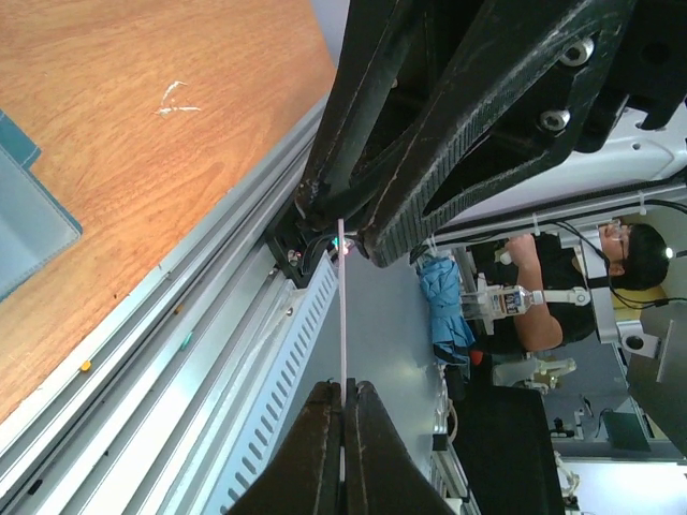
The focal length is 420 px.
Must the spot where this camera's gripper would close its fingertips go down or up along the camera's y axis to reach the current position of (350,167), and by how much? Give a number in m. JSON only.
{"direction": "up", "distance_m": 0.057}

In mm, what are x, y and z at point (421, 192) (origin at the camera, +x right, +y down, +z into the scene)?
(17, -13, 89)

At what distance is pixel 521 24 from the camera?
80 mm

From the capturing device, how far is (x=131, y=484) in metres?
0.22

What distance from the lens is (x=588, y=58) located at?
0.308ft

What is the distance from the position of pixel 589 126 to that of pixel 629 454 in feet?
12.56

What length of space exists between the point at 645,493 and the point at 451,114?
12.643ft

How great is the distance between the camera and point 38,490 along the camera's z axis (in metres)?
0.18

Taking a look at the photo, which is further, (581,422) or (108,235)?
(581,422)

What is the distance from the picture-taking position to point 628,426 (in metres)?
3.05

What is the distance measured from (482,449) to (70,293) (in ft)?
4.85

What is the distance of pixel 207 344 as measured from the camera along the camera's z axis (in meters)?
0.29

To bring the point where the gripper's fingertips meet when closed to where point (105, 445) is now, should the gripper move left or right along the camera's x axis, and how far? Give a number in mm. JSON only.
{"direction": "left", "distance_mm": 119}

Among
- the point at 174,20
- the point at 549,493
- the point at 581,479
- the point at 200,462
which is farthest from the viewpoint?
the point at 581,479

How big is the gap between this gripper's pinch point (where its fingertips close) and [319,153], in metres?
0.06

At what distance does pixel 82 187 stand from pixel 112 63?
0.283 feet

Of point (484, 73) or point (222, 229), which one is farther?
point (222, 229)

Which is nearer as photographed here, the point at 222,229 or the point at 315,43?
the point at 222,229

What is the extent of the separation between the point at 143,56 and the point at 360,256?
13.83 inches

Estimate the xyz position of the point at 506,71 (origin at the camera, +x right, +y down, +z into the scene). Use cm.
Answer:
(3.2, -3.5, 8.1)

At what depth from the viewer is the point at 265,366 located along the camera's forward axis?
1.102ft

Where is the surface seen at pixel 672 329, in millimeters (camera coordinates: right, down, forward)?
(525, 119, 657)

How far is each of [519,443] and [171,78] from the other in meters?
1.47

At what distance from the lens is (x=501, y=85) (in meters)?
0.08

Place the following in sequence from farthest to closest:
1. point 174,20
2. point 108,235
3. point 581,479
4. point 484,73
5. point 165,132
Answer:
1. point 581,479
2. point 174,20
3. point 165,132
4. point 108,235
5. point 484,73

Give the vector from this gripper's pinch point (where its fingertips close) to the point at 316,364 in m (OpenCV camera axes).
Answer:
(-0.024, 0.073, 0.314)

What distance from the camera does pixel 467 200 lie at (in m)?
0.11
